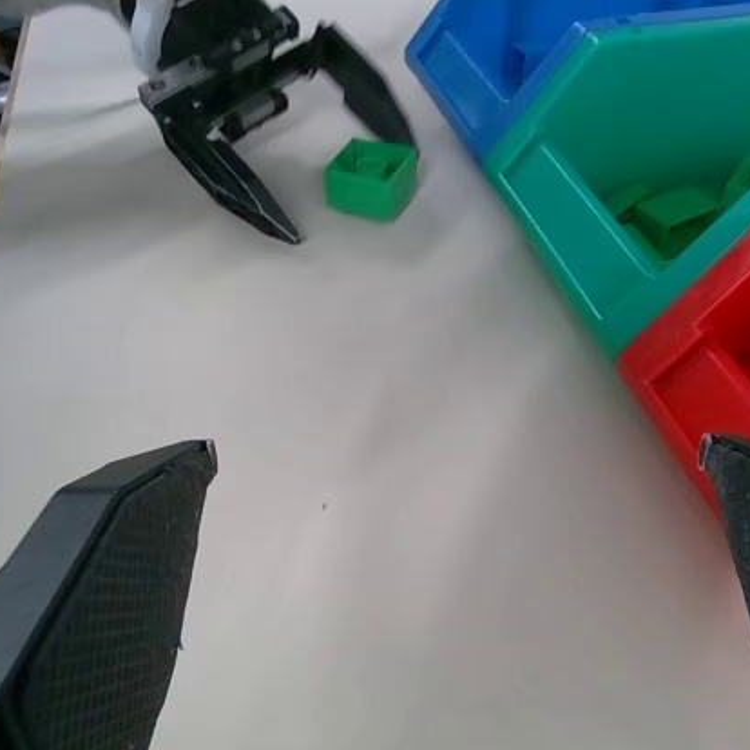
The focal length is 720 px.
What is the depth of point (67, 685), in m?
0.061
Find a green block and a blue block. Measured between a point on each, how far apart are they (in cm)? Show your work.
Green block: pixel (372, 178), depth ~ 29.8 cm
Blue block: pixel (504, 28), depth ~ 35.3 cm
Offset in the image plane ~ 11.1 cm
Depth offset = 35.3 - 29.8 = 5.5 cm
Straight-line distance = sqrt(offset in the image plane**2 + depth offset**2) = sqrt(11.1**2 + 5.5**2) = 12.4 cm
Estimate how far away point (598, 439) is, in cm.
23.4
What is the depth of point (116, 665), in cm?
6.9
